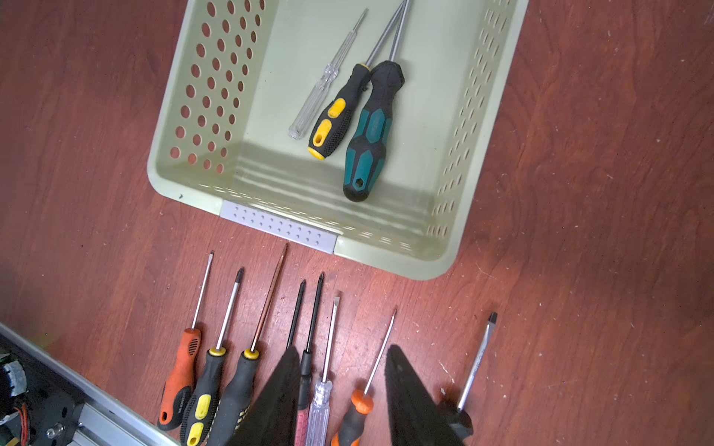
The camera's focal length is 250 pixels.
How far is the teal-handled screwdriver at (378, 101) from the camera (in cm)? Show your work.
Physical size ~ 15.1 cm
Opposite edges: (354, 201), (396, 32)
Size in pixels = sqrt((396 - 354)**2 + (201 - 32)**2) = 174 px
Distance = focal length * physical size / size in pixels = 250 * 15.1 / 174 = 21.7 cm
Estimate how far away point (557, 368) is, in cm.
19.5
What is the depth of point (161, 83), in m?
0.275
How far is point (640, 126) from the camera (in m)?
0.193
